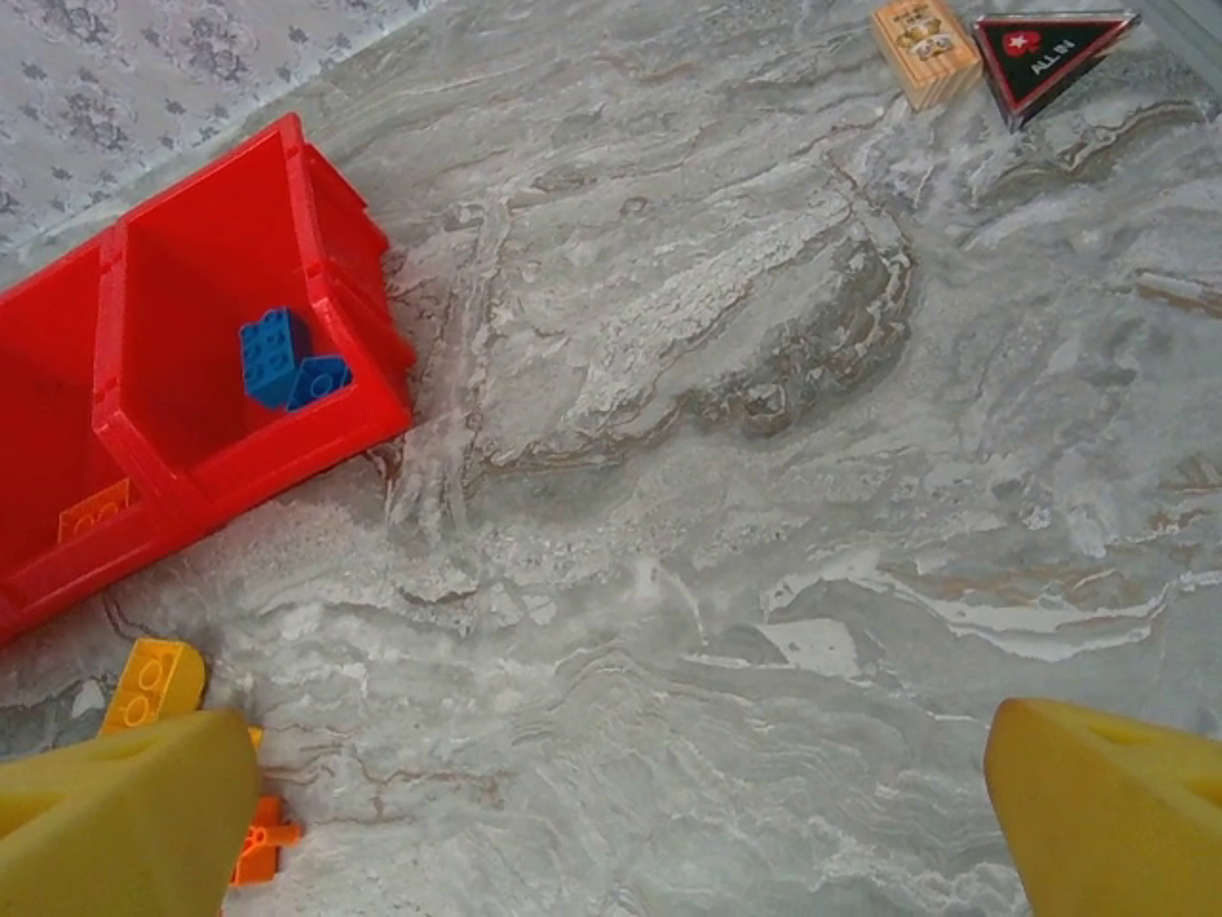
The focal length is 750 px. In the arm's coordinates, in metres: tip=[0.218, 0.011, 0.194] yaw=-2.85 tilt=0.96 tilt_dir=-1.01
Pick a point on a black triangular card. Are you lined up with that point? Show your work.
Black triangular card: at (1037, 52)
Where the gripper would land, going straight down: (817, 794)
Gap right in the image: about 0.135 m
Gap up in the image: about 0.290 m
Image right, in the arm's axes = (cos(yaw), sin(yaw)) = (cos(-2.85), sin(-2.85)) = (-0.958, -0.287)
Image up, in the arm's axes = (-sin(yaw), cos(yaw)) = (0.287, -0.958)
Move = gap right * image right + gap up * image up = 0.135 * (-0.958, -0.287) + 0.290 * (0.287, -0.958) = (-0.046, -0.317) m
New position = tip + move = (0.218, 0.011) + (-0.046, -0.317) = (0.172, -0.306) m
Length of the move = sqrt((-0.046)^2 + (-0.317)^2) = 0.320 m
Lined up (within 0.02 m)? 0.320 >= 0.02, so no
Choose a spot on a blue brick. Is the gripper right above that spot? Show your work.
Blue brick: at (277, 339)
Where the gripper would land, going straight down: (817, 794)
Gap right in the image: about -0.250 m
Gap up in the image: about 0.229 m
Image right, in the arm's axes = (cos(yaw), sin(yaw)) = (cos(-2.85), sin(-2.85)) = (-0.958, -0.287)
Image up, in the arm's axes = (-sin(yaw), cos(yaw)) = (0.287, -0.958)
Move = gap right * image right + gap up * image up = -0.250 * (-0.958, -0.287) + 0.229 * (0.287, -0.958) = (0.305, -0.148) m
New position = tip + move = (0.218, 0.011) + (0.305, -0.148) = (0.523, -0.137) m
Length of the move = sqrt(0.305^2 + (-0.148)^2) = 0.339 m
Lined up (within 0.02 m)? 0.339 >= 0.02, so no
